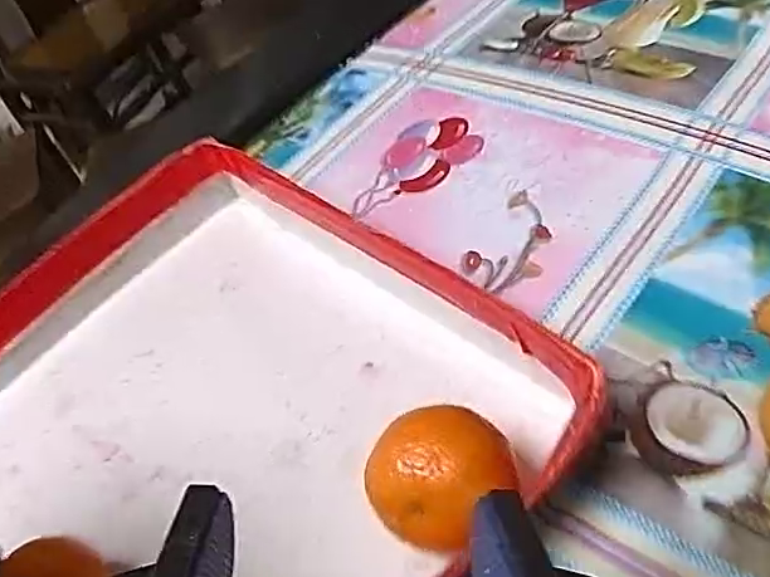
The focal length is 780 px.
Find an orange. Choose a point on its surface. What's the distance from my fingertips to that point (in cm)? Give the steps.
Where the fingertips would meet: at (350, 522), depth ≈ 12.9 cm
Orange: at (438, 456), depth ≈ 17.2 cm
Ahead = object depth - fingertip depth = 17.2 - 12.9 = 4.3 cm
Right of the fingertips ≈ 2.0 cm
Down from the fingertips ≈ -0.3 cm
Distance = √(ahead² + right² + down²) = √(4.3² + 2.0² + (-0.3)²) = 4.8 cm
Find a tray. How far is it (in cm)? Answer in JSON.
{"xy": [222, 332], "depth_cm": 27.0}
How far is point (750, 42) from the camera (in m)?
0.28
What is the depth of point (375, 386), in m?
0.23
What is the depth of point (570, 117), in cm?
28.8
